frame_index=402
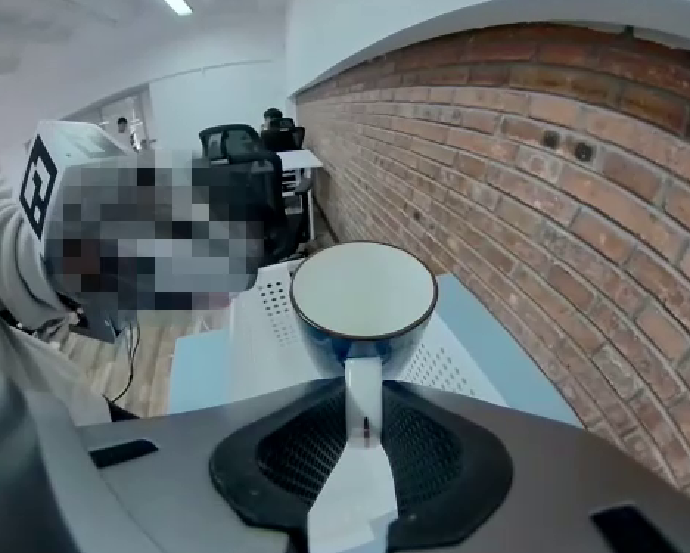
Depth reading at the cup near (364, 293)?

Approximately 0.12 m.

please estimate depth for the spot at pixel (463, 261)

0.60 m or so.

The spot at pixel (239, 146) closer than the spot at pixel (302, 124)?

Yes

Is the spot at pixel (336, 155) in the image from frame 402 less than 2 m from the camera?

Yes

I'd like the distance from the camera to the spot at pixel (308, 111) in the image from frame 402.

Its depth is about 2.33 m.

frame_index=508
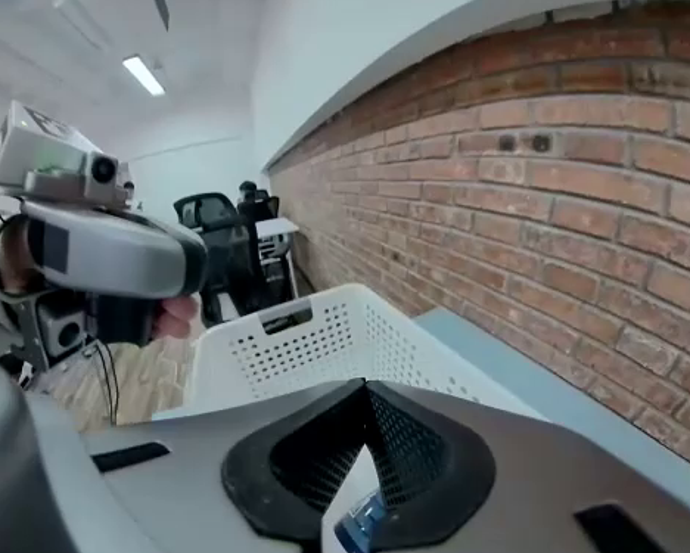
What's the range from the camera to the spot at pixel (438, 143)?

Roughly 0.49 m from the viewpoint.

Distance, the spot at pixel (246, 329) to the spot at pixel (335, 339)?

Best guess: 0.15 m.

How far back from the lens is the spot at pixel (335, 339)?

About 0.38 m from the camera.

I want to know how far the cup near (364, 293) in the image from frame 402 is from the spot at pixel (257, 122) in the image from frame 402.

Close to 4.50 m.

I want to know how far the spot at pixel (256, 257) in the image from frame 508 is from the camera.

The camera is 1.09 m from the spot at pixel (256, 257) in the image from frame 508.

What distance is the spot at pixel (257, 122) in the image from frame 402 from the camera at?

I'd estimate 3.34 m.

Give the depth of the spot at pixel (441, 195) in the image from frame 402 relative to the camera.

The camera is 0.63 m from the spot at pixel (441, 195) in the image from frame 402.

